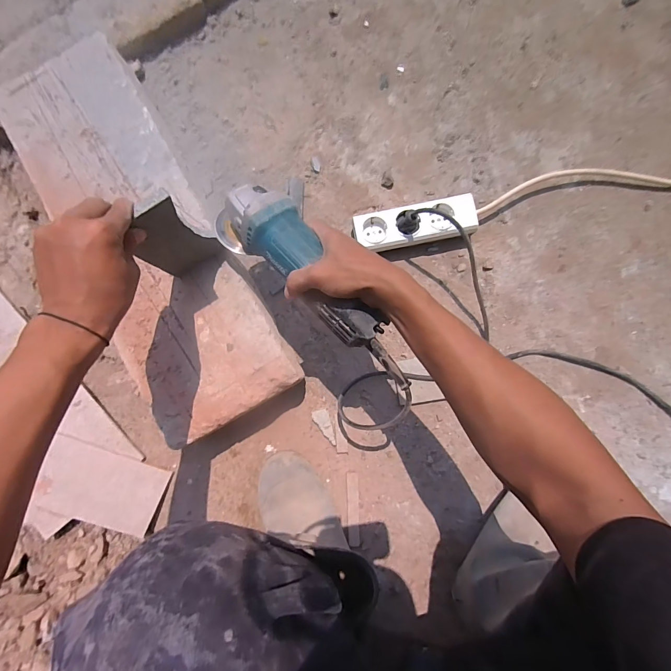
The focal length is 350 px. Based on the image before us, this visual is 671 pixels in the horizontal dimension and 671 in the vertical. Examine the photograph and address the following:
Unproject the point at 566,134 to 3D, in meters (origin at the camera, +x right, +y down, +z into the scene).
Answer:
(0.388, -0.338, 0.593)

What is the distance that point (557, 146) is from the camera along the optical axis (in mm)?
593

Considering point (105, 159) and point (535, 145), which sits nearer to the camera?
point (105, 159)

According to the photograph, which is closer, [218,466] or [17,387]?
[17,387]

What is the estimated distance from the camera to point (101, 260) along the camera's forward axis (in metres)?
0.289

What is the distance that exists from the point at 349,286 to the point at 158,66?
24.25 inches

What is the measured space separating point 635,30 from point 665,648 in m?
0.874

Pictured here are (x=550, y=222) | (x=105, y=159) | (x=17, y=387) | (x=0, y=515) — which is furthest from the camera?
(x=550, y=222)

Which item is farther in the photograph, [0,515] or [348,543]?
[348,543]

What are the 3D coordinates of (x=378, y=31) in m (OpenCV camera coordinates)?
(0.075, -0.538, 0.625)

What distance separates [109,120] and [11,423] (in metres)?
0.480

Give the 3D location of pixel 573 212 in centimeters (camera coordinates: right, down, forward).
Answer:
(39.1, -20.2, 58.1)

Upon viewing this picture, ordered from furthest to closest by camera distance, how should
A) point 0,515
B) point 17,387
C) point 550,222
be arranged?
point 550,222, point 17,387, point 0,515

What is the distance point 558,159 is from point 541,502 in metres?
0.574

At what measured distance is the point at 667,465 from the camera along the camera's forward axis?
0.536 metres

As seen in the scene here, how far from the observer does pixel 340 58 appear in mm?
620

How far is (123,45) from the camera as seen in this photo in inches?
23.72

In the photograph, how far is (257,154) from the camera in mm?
617

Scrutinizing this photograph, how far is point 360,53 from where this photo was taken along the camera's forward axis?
621 millimetres

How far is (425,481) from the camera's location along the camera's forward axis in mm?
550

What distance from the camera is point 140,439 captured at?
587mm

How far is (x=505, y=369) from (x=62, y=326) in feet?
1.153

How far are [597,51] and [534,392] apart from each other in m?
0.691
